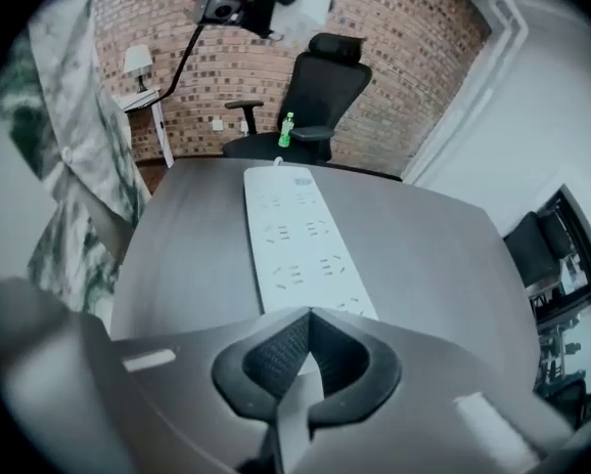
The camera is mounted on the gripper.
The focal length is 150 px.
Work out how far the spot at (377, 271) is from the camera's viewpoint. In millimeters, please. 156 millimeters
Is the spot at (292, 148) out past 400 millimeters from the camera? yes
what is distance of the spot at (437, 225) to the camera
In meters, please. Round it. 0.23 meters
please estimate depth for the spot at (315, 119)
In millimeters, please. 715 millimeters
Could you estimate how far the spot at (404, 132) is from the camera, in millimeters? 1159 millimeters
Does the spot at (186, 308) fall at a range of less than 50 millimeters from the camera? no
